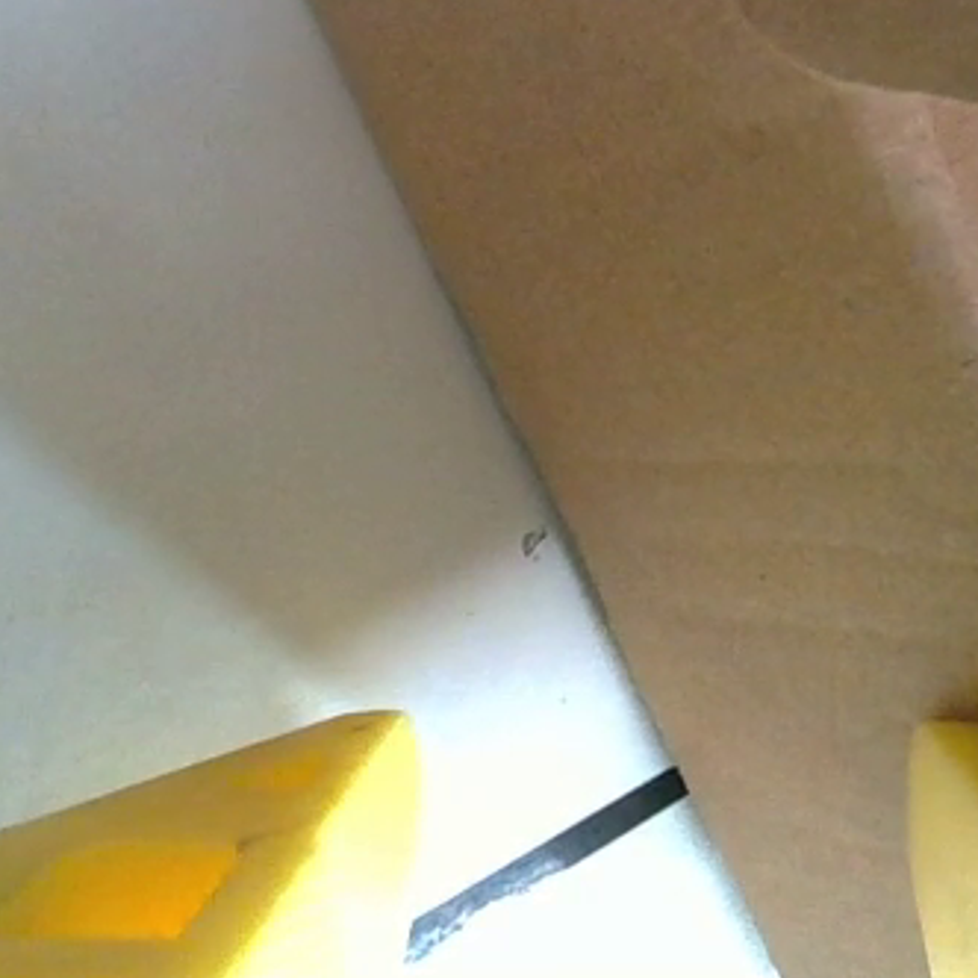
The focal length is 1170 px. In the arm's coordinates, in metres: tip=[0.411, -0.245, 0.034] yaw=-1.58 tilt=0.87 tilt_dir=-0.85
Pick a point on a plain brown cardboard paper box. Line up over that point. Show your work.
Plain brown cardboard paper box: at (720, 263)
Going straight down, the gripper lands at: (501, 717)
Gap right in the image ≈ -0.006 m, ignoring height (the point only appears right of the landing spot because of the viewpoint)
Gap up in the image ≈ 0.039 m
Image right, in the arm's axes = (cos(yaw), sin(yaw)) = (cos(-1.58), sin(-1.58)) = (-0.009, -1.000)
Image up, in the arm's axes = (-sin(yaw), cos(yaw)) = (1.000, -0.009)
Move = gap right * image right + gap up * image up = -0.006 * (-0.009, -1.000) + 0.039 * (1.000, -0.009) = (0.039, 0.006) m
Goal = tip + move = (0.411, -0.245) + (0.039, 0.006) = (0.450, -0.239) m
Length of the move = sqrt(0.039^2 + 0.006^2) = 0.039 m
Lined up before moving (within 0.02 m)? 0.039 >= 0.02, so no
